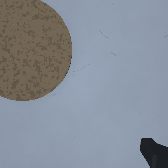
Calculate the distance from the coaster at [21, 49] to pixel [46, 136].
82 millimeters

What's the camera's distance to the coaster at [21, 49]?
139 millimeters

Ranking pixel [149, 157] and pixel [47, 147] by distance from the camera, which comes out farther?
Pixel [47, 147]

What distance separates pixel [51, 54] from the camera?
139 millimeters

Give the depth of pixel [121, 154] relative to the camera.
151 millimeters

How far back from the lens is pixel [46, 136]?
150 millimeters

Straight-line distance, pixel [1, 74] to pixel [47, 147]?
78 millimeters

